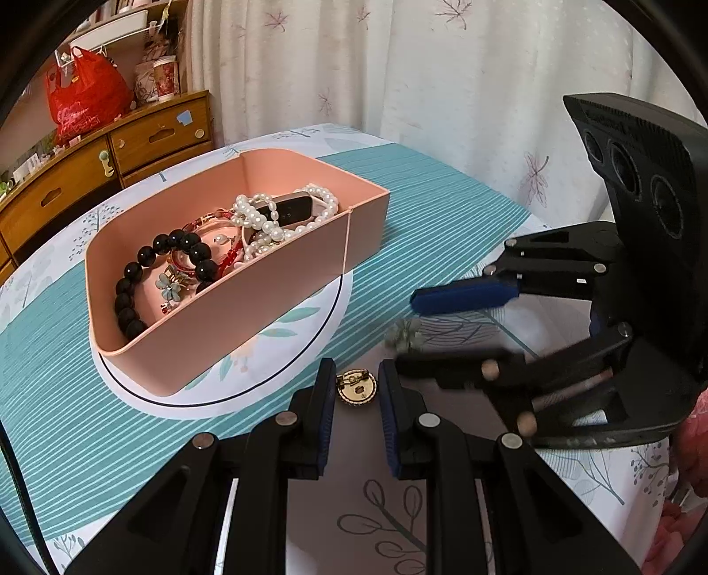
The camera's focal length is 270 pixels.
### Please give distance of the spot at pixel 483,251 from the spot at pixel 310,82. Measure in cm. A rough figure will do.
51 centimeters

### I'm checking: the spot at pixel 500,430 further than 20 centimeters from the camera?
no

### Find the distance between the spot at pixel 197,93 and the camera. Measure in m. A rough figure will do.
0.55 meters

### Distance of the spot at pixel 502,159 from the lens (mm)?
286 millimeters

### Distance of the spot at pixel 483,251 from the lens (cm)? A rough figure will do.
21 centimeters

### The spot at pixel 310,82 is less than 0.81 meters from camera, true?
yes

